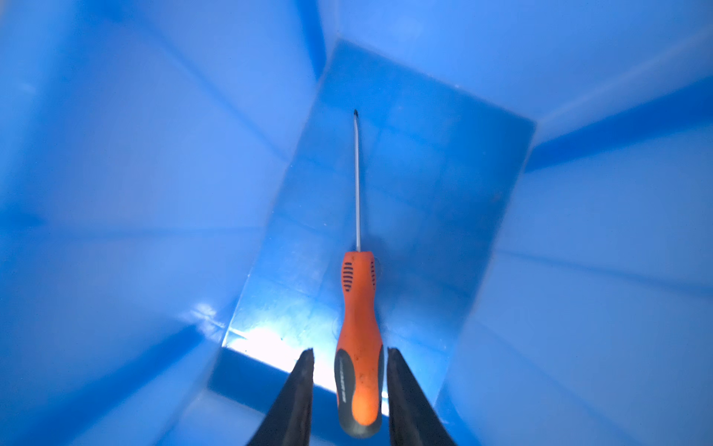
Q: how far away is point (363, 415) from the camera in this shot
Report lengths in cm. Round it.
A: 11 cm.
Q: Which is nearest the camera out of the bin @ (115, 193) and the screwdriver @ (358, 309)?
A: The bin.
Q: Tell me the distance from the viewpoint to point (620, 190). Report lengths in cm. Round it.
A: 9 cm.
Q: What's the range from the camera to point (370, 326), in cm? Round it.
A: 12 cm.
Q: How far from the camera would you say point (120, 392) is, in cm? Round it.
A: 8 cm.
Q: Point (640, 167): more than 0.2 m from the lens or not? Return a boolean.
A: False
